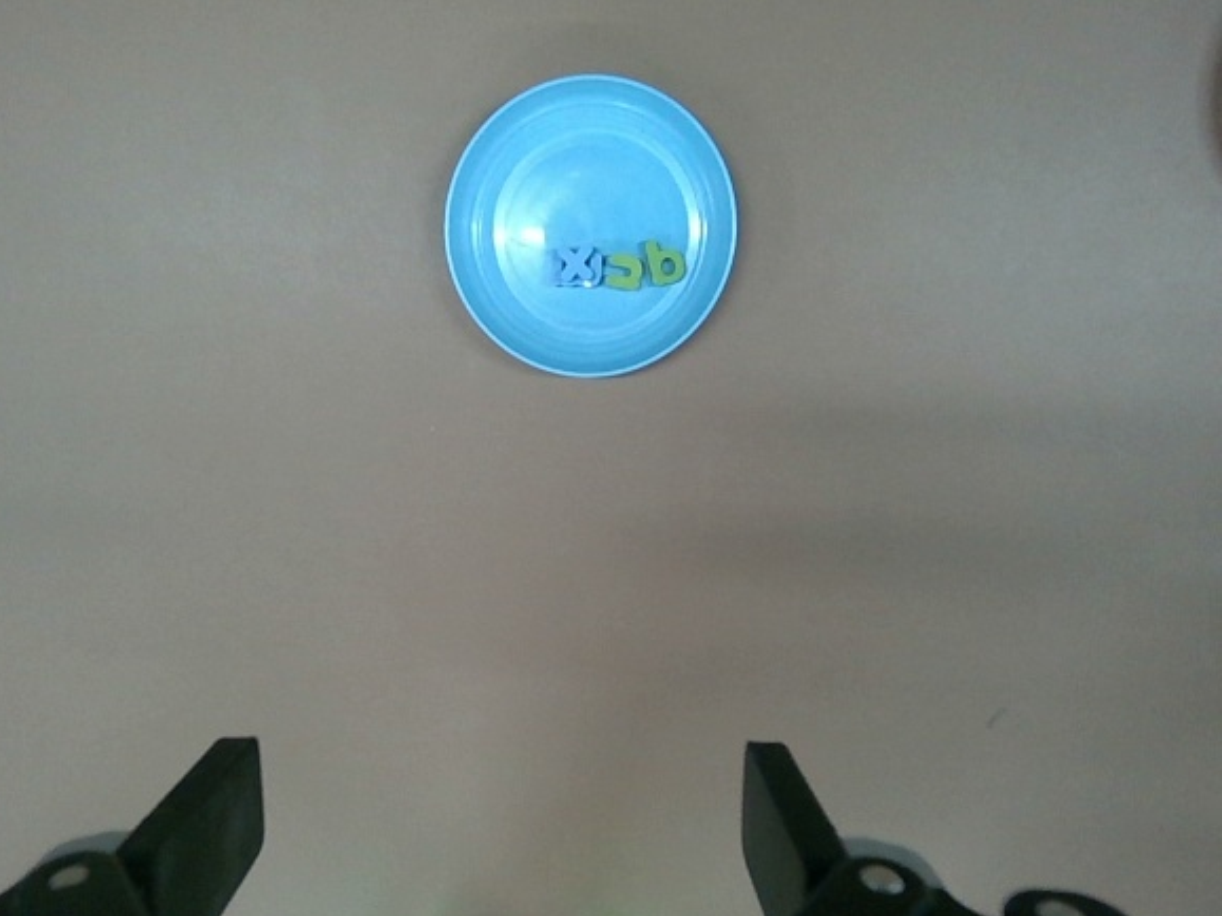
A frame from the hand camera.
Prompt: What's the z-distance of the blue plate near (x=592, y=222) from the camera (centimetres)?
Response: 57.5

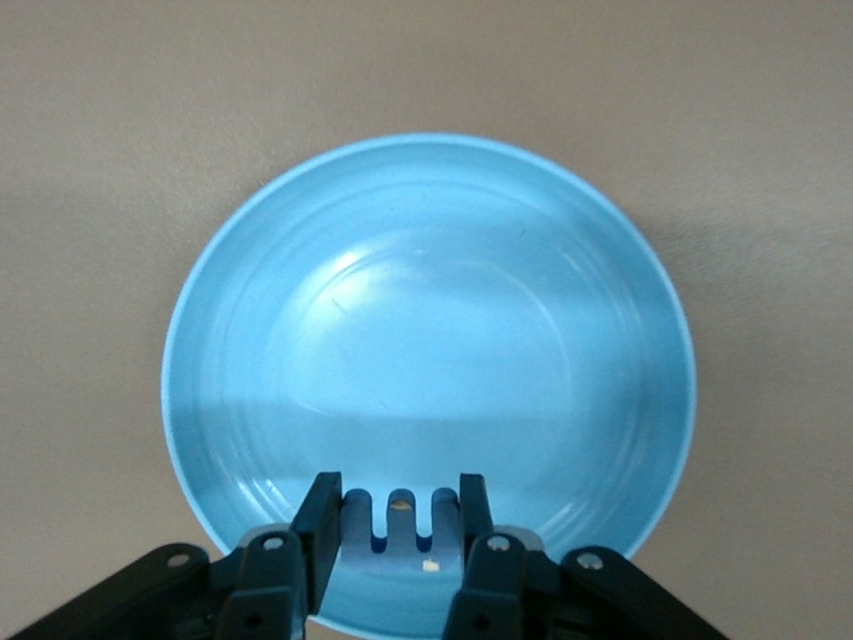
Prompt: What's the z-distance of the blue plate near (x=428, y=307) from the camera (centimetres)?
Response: 20.7

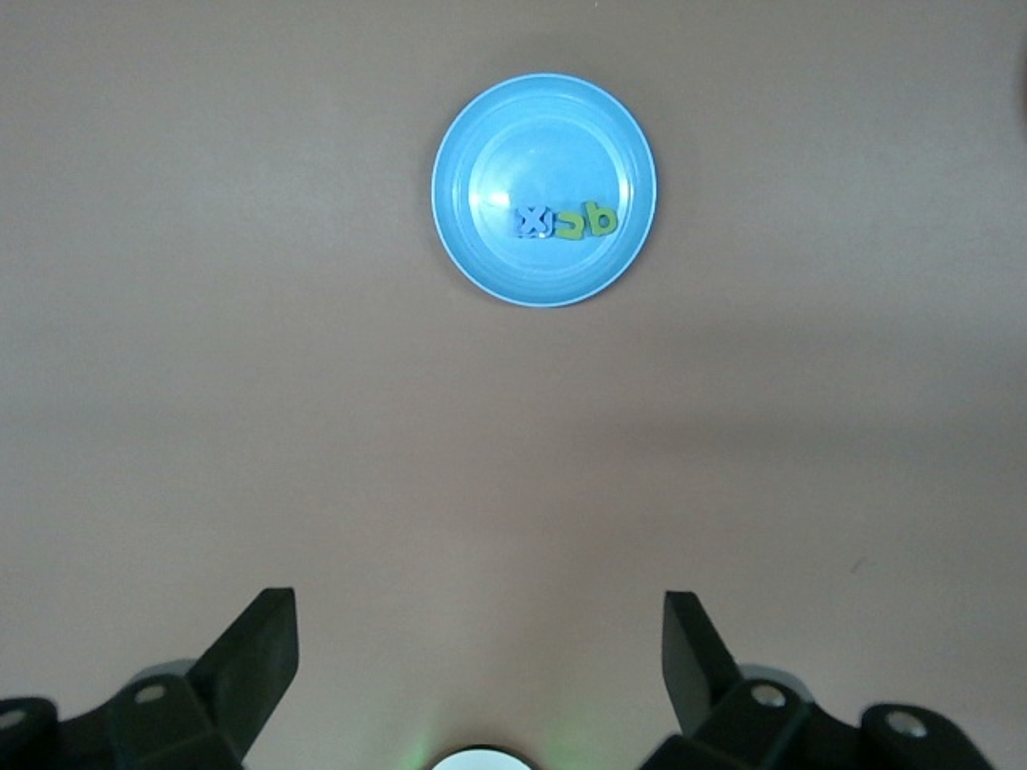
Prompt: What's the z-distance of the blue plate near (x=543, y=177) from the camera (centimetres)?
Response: 56.5

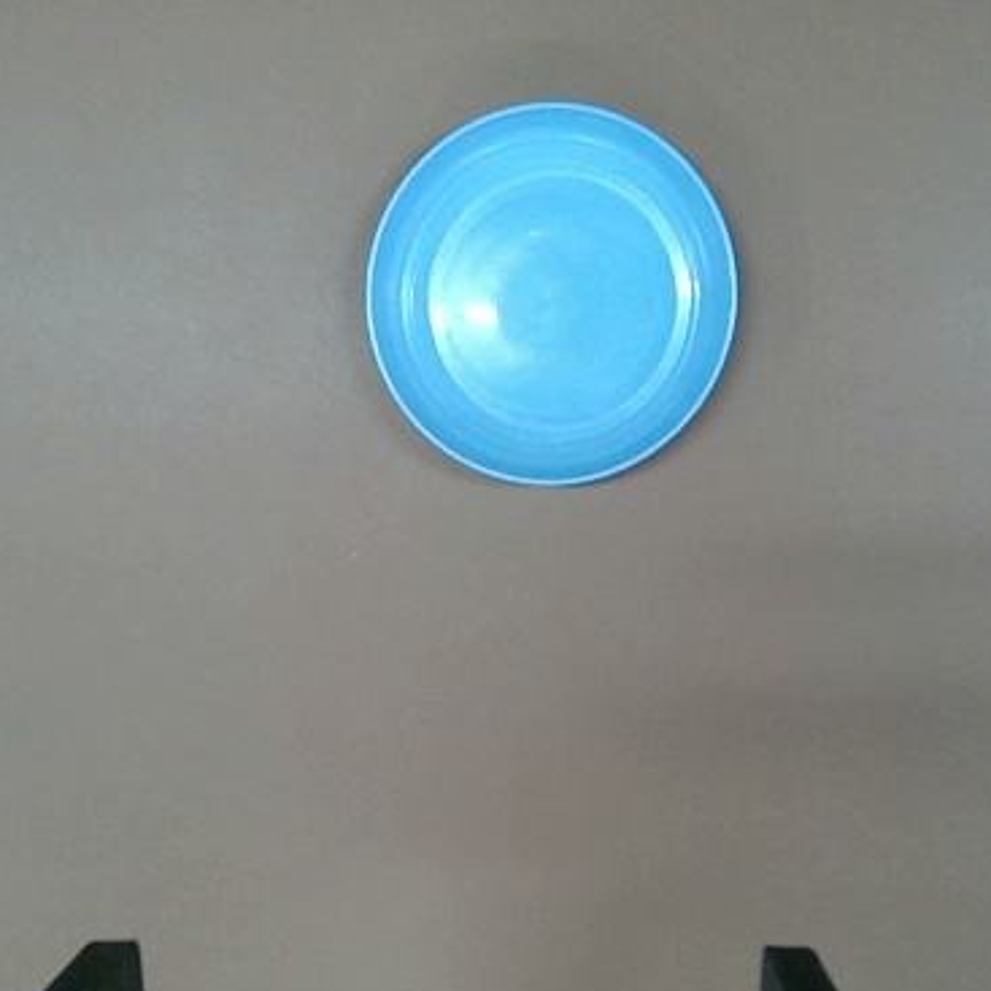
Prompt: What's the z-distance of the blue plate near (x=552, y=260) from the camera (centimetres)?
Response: 57.6

